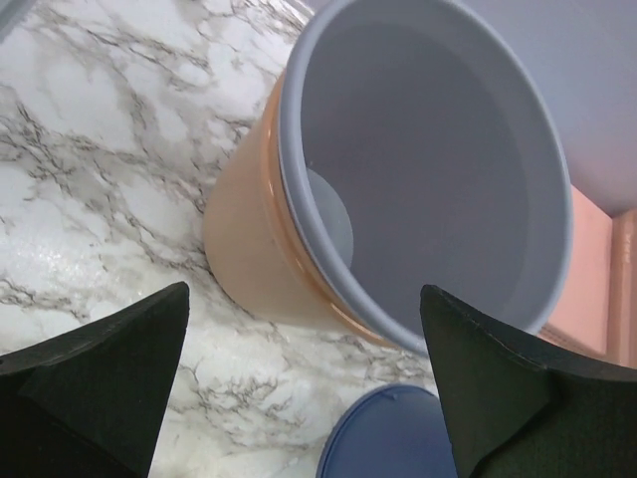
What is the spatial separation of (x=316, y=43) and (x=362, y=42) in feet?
0.304

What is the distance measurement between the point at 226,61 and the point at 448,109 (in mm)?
292

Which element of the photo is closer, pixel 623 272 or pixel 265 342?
pixel 265 342

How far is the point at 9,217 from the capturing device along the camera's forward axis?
35.0cm

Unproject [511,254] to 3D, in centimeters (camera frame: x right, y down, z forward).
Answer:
(15.4, 0.9, 31.6)

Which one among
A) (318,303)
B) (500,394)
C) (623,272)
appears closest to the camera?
(500,394)

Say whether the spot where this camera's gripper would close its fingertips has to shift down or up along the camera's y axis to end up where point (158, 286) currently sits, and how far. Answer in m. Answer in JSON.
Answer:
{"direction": "down", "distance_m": 0.025}

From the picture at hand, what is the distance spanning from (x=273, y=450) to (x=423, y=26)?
0.438 meters

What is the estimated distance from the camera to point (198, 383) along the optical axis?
0.407m

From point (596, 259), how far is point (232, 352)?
0.648 metres

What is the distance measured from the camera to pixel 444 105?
1.113 feet

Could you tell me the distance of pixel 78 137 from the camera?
38.8 centimetres

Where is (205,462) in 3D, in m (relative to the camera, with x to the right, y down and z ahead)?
(-0.120, 0.225, 0.398)

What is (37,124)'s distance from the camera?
37.2 centimetres

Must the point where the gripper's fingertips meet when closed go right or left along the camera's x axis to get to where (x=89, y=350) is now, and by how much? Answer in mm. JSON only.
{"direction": "left", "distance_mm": 45}

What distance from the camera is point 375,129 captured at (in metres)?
0.384

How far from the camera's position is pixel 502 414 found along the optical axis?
83 mm

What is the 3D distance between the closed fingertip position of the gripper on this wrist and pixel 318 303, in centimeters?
9.0

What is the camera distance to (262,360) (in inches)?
17.52

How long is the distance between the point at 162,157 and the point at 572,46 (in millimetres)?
529

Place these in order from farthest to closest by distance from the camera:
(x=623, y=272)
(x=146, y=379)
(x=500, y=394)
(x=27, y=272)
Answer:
(x=623, y=272)
(x=27, y=272)
(x=146, y=379)
(x=500, y=394)

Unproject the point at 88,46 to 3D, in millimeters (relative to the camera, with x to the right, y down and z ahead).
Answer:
(-246, -208, 406)

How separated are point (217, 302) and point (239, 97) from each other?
253 millimetres

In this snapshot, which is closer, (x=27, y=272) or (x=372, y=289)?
(x=27, y=272)

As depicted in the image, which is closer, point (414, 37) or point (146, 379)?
point (146, 379)

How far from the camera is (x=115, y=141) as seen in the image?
405 millimetres

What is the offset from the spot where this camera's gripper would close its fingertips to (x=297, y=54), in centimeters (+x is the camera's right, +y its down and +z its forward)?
(-0.6, -11.5, 4.8)
